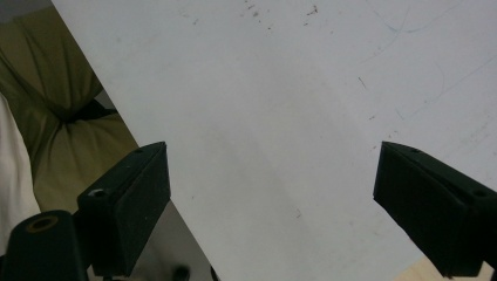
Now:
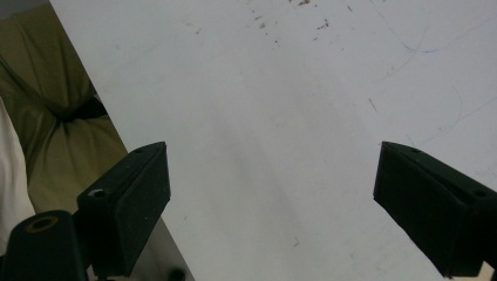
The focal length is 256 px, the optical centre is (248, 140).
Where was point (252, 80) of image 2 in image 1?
[248, 65]
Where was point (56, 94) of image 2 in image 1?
[58, 96]
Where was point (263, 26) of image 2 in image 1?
[256, 14]
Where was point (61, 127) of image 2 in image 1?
[64, 128]
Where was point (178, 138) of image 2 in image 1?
[181, 123]
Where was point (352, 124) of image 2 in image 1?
[345, 101]
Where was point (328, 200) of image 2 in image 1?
[327, 174]
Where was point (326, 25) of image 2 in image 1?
[315, 10]
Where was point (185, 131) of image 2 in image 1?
[188, 116]
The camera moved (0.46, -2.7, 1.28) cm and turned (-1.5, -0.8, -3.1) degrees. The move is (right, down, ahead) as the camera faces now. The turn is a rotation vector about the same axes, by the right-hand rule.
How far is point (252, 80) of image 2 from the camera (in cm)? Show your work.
In image 1: (248, 65)
Lens distortion: small
Corrected for the turn = (248, 65) rotated by (1.5, 0.8, 3.1) degrees = (256, 58)
Parallax in y = 58 - 80 = -22 px
Pixels from centre = 58 - 140 = -82 px
Depth = (focal length * move down - pixels from centre * move ahead) / parallax = (256 * (-2.7) - (-82) * 1.28) / (-22) = (-691.2 - (-104.96)) / (-22) = -586.24 / (-22) = 26.6 cm
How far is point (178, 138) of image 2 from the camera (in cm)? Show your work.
In image 1: (181, 123)
Lens distortion: small
Corrected for the turn = (181, 123) rotated by (1.5, 0.8, 3.1) degrees = (186, 113)
Parallax in y = 113 - 138 = -25 px
Pixels from centre = 113 - 140 = -27 px
Depth = (focal length * move down - pixels from centre * move ahead) / parallax = (256 * (-2.7) - (-27) * 1.28) / (-25) = (-691.2 - (-34.56)) / (-25) = -656.64 / (-25) = 26.3 cm
